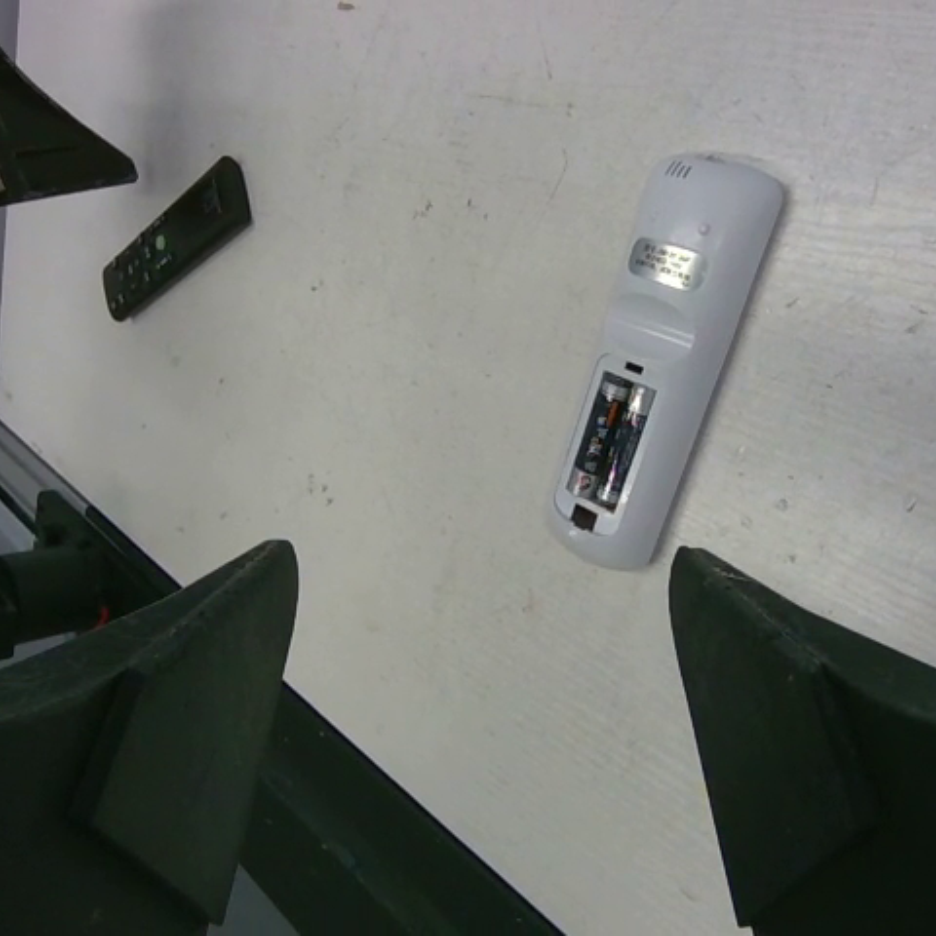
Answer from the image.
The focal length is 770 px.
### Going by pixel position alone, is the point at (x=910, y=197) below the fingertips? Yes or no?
No.

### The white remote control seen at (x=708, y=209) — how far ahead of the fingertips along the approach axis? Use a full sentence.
The forward offset of the white remote control seen at (x=708, y=209) from the gripper's fingertips along the tool axis is 130 mm.

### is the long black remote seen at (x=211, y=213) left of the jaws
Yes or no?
yes

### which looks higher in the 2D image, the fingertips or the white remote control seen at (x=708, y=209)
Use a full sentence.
The white remote control seen at (x=708, y=209) is higher in the 2D image.

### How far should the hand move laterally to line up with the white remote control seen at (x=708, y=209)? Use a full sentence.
The off-center distance of the white remote control seen at (x=708, y=209) from the gripper centerline is 69 mm to the right.

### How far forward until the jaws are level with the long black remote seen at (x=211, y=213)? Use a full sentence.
Counting only the direction the gripper points, the long black remote seen at (x=211, y=213) is ahead of the jaw tips by 291 mm.

